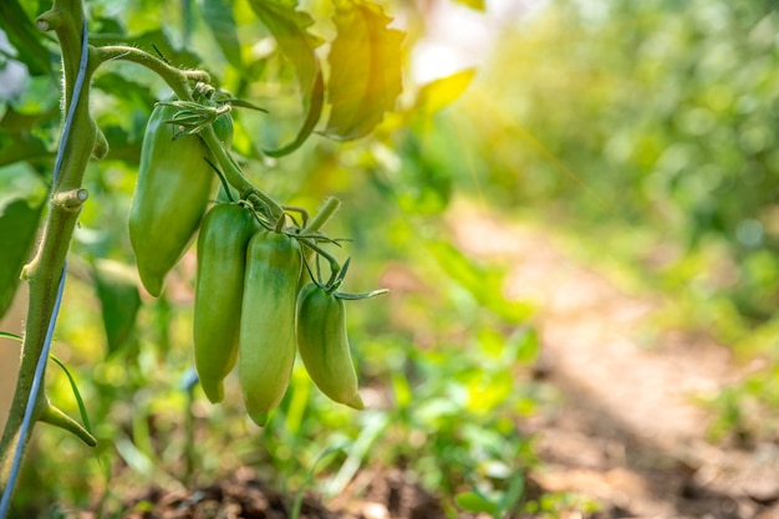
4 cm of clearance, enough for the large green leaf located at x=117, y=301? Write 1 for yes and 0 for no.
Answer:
1
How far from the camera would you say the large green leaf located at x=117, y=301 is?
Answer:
The photo places the large green leaf located at x=117, y=301 at a depth of 81.4 cm.
